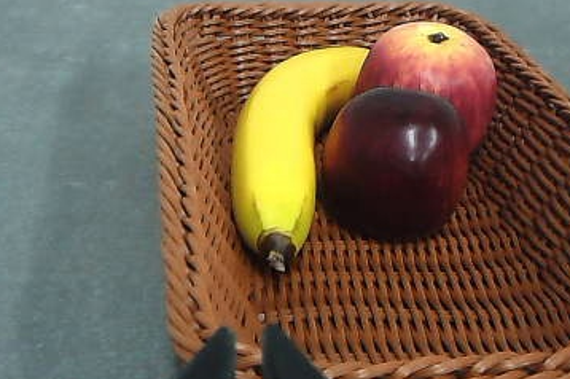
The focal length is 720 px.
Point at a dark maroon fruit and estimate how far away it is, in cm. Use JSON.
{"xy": [394, 160], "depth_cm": 29.6}
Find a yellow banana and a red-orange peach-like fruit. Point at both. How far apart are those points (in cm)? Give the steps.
Yellow banana: pixel (279, 150), depth ≈ 31.4 cm
Red-orange peach-like fruit: pixel (437, 66), depth ≈ 33.9 cm
Gap across the image ≈ 8.5 cm
Depth gap = 33.9 − 31.4 = 2.5 cm
Distance = √(gap across the image² + depth gap²) = √(8.5² + 2.5²) = 8.9 cm
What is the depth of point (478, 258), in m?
0.317
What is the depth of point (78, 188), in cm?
36.2
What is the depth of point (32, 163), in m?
0.380
